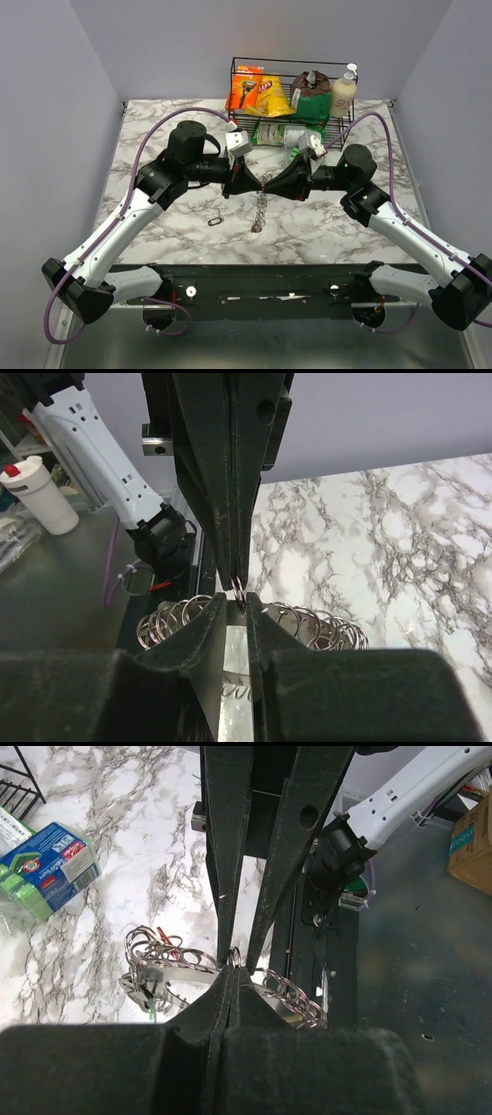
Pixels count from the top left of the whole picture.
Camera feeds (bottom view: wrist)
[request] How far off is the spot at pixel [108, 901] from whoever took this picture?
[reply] About 47.4 cm.
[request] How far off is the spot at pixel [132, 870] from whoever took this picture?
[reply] About 50.5 cm.
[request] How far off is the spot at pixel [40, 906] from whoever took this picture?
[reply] About 41.3 cm.
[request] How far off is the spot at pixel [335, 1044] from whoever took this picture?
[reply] About 3.2 cm.
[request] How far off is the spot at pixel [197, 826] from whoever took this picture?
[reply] About 19.1 cm.
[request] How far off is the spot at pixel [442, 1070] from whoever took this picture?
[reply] About 49.7 cm.
